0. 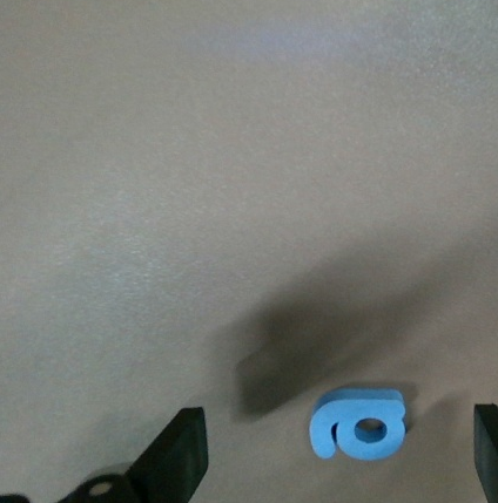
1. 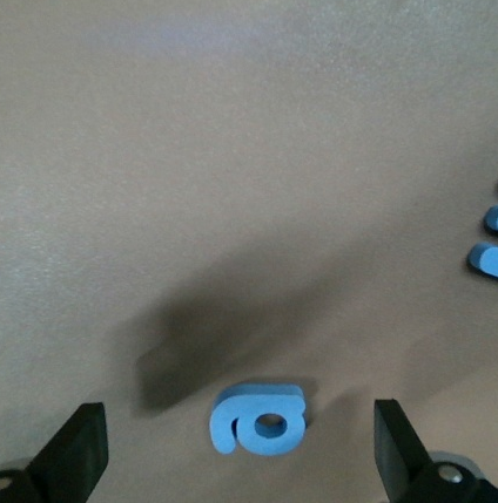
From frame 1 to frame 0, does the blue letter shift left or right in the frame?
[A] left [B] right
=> [B]
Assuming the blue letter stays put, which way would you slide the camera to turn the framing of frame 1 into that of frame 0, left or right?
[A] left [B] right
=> [A]
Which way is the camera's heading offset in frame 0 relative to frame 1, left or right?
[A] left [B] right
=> [A]
